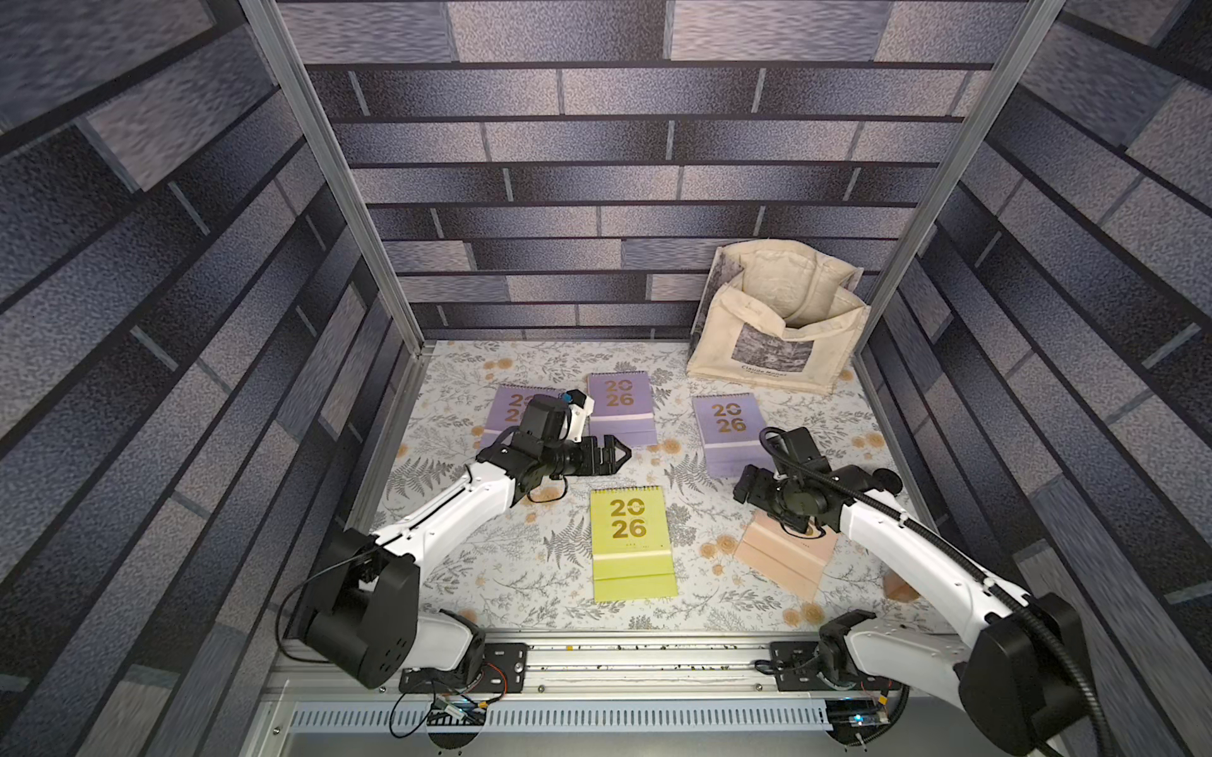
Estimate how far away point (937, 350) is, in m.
0.957
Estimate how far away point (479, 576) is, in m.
0.852
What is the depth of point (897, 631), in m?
0.602
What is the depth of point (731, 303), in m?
0.971
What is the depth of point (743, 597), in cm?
82.9
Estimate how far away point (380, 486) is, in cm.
98.1
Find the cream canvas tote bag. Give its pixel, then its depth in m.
(781, 312), 1.151 m
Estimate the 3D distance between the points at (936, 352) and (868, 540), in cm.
61.5
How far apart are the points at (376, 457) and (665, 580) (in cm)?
71.5
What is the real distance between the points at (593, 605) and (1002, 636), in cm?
58.9
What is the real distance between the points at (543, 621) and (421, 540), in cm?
43.0
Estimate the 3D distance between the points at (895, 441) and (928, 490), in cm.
14.7
